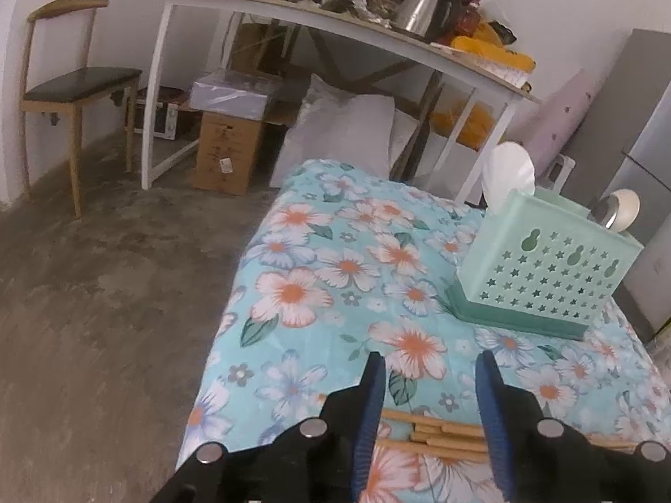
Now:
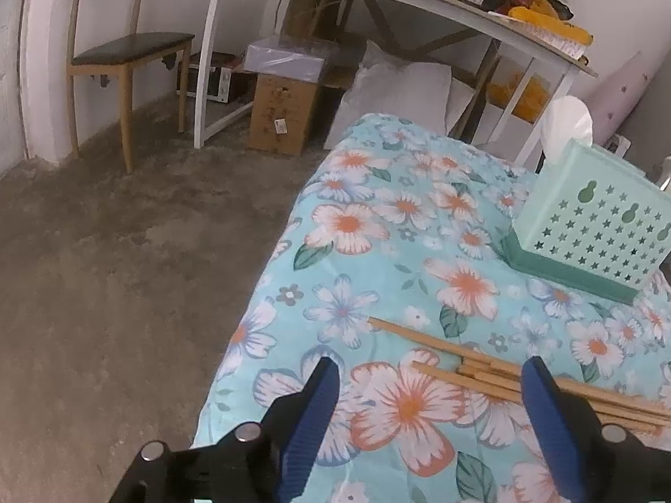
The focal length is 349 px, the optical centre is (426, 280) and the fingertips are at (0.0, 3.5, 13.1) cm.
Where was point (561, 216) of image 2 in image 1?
[505, 266]
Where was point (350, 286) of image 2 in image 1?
[297, 362]
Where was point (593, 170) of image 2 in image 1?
[536, 218]
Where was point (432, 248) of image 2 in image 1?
[377, 311]
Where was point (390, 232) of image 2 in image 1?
[334, 298]
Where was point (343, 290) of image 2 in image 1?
[291, 367]
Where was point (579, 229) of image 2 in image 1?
[524, 276]
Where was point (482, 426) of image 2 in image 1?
[439, 489]
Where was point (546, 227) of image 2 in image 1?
[490, 278]
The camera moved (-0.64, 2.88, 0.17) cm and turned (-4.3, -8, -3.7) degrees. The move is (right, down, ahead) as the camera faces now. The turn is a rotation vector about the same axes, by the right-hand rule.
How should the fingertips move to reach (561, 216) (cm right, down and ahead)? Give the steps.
Same point in image 1: (505, 266)
Lens distortion: too large to triangulate
Estimated depth ~ 30.4 cm
Right of the camera ~ 12.6 cm
Down from the camera ~ -5.9 cm
Offset = (right, down, depth) - fingertips = (12.6, -5.9, 30.4) - (0.0, 3.5, 13.1) = (12.6, -9.4, 17.3) cm
Between the fingers? no
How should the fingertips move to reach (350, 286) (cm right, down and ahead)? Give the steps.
Same point in image 1: (297, 362)
Lens distortion: too large to triangulate
Estimated depth ~ 22.7 cm
Right of the camera = (x - centre x) * depth / focal length = (350 - 426) * 22.7 / 349 = -4.9 cm
Down from the camera = (y - centre y) * depth / focal length = (286 - 280) * 22.7 / 349 = 0.4 cm
Offset = (right, down, depth) - fingertips = (-4.9, 0.4, 22.7) - (0.0, 3.5, 13.1) = (-4.9, -3.1, 9.6) cm
Between the fingers? no
